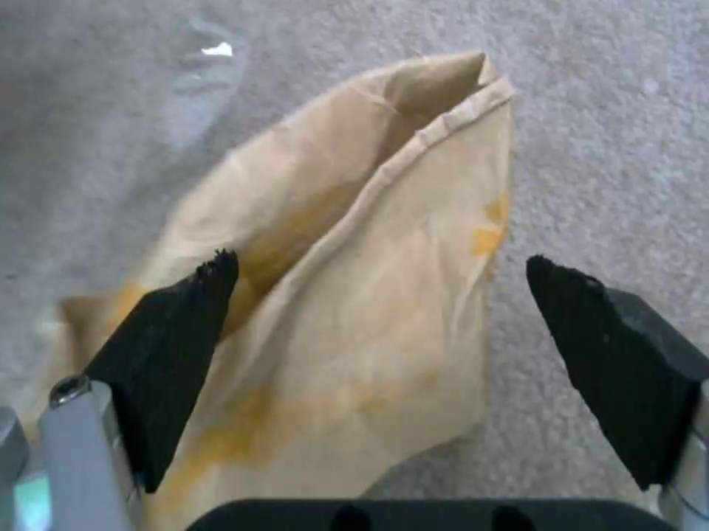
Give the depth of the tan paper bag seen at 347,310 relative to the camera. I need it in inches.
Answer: approx. 5.2 inches
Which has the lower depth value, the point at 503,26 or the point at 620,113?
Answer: the point at 620,113
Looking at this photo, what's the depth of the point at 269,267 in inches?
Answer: approx. 5.3 inches
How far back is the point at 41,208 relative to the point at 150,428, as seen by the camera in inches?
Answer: approx. 5.6 inches
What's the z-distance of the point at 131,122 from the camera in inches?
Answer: approx. 9.2 inches
